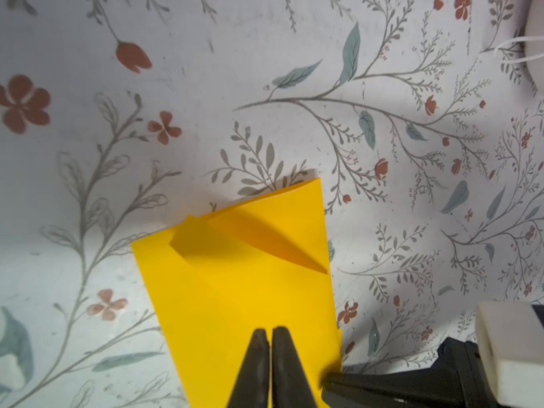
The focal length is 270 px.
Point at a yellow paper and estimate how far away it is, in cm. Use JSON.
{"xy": [235, 270], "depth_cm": 13.5}
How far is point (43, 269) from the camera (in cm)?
10.5
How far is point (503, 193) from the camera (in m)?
0.244
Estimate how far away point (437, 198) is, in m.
0.203
